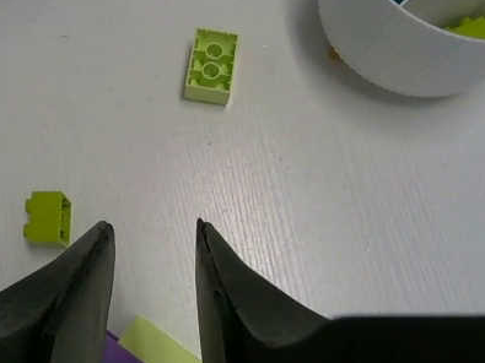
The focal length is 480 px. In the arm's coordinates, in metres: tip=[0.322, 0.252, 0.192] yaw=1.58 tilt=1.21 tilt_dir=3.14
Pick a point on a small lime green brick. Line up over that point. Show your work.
Small lime green brick: pixel (47, 228)
Where the gripper would land: (153, 289)
Offset right in the image ≈ -0.066 m
Offset up in the image ≈ 0.033 m
Image right, in the arm's axes = (cos(yaw), sin(yaw)) = (cos(1.58), sin(1.58)) = (-0.009, 1.000)
Image up, in the arm's axes = (-sin(yaw), cos(yaw)) = (-1.000, -0.009)
Move = offset right * image right + offset up * image up = -0.066 * (-0.009, 1.000) + 0.033 * (-1.000, -0.009) = (-0.032, -0.066) m
Target = tip + move = (0.322, 0.252) + (-0.032, -0.066) = (0.290, 0.186) m
Length of the move = sqrt((-0.032)^2 + (-0.066)^2) = 0.073 m
Lined up before the move (within 0.02 m)? 0.073 >= 0.02, so no
